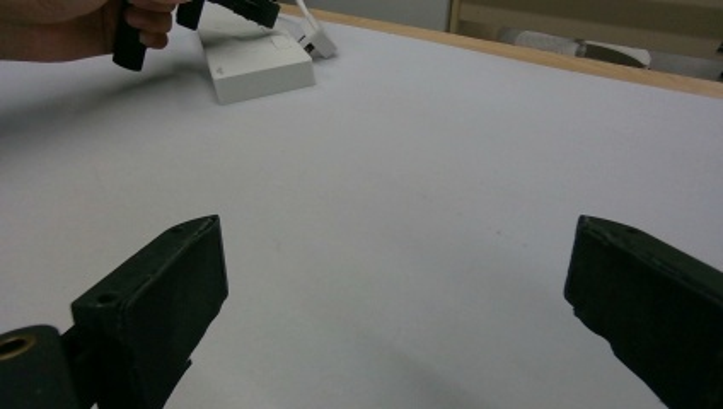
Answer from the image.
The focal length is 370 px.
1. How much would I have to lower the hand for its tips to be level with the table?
The drop is 6.8 centimetres.
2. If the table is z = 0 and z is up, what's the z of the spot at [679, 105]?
It's 0.0 centimetres up.
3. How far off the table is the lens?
The camera is at 14.9 centimetres.
